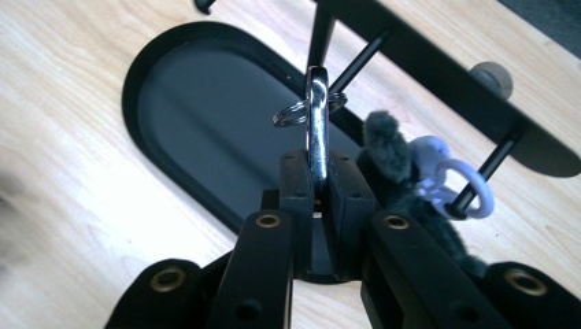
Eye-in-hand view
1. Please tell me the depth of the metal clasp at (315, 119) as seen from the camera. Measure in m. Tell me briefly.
0.092 meters.
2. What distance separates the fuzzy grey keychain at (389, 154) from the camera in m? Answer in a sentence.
It's about 0.140 meters away.
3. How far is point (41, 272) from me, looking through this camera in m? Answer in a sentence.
That's 0.283 meters.
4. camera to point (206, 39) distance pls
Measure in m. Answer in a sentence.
It's 0.312 meters away.
